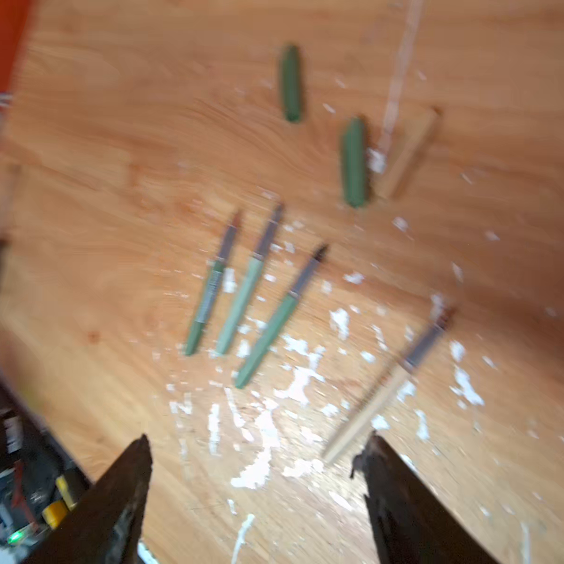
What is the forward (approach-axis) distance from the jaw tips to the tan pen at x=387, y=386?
0.090 meters
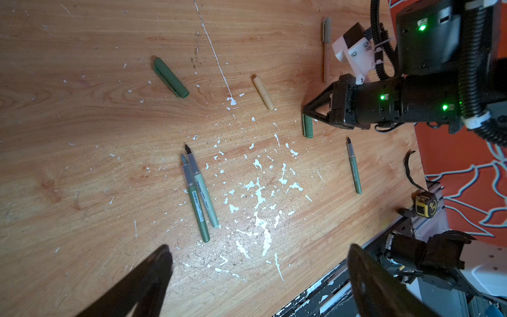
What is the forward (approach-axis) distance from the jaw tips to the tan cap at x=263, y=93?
0.261 meters
